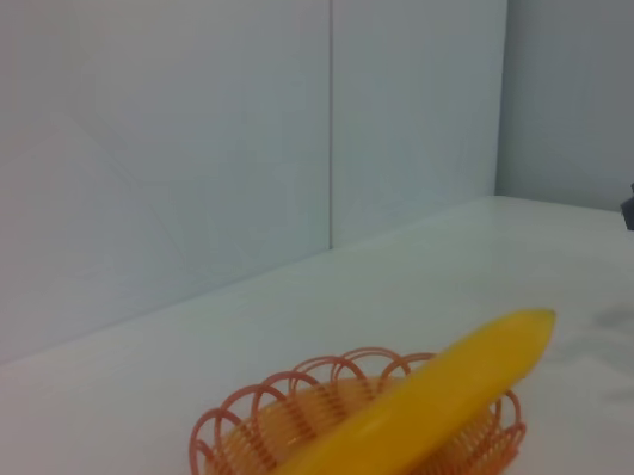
Question: Which of pixel <22, 426> and pixel <73, 292> is the camera farther from?
Answer: Pixel <73, 292>.

Question: Is pixel <250, 452> nearer than 18 centimeters to the camera or not? Reply YES or NO.
Answer: NO.

Question: camera to pixel <291, 30> distance pls
Report lengths in cm.
Answer: Approx. 67.6 centimeters.

Question: need distance pixel <22, 426> to pixel <250, 452>
Report lengths in cm.
Answer: Approx. 16.7 centimeters.

Question: How far is pixel <291, 30> from pixel <73, 292>? Report lengths in cm.
Answer: Approx. 31.2 centimeters.

Question: From this vantage point, how far off is pixel <172, 265>? Report lengths in cm.
Answer: Approx. 61.8 centimeters.

Question: hey which is further back, pixel <411, 209> or pixel <203, 116>
Answer: Pixel <411, 209>.

